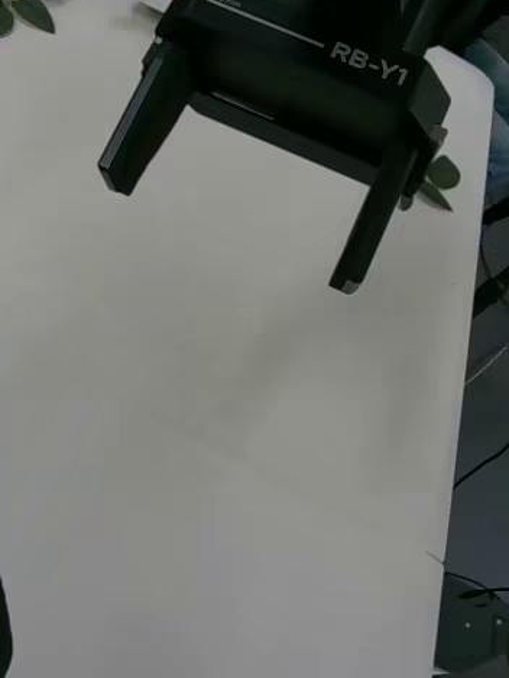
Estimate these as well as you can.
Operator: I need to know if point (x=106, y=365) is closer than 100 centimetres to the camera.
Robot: Yes
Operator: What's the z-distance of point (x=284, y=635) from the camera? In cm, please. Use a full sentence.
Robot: The camera sees point (x=284, y=635) at a depth of 35.8 centimetres.
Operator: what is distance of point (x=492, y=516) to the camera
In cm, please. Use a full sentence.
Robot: From where the picture was taken, point (x=492, y=516) is about 143.7 centimetres away.
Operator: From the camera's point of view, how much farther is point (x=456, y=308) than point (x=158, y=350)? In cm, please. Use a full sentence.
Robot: The range offset of point (x=456, y=308) beyond point (x=158, y=350) is 15.2 centimetres.
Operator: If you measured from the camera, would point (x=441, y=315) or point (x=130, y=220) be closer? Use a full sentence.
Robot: Of the two, point (x=441, y=315) and point (x=130, y=220), the one nearest the camera is point (x=130, y=220).
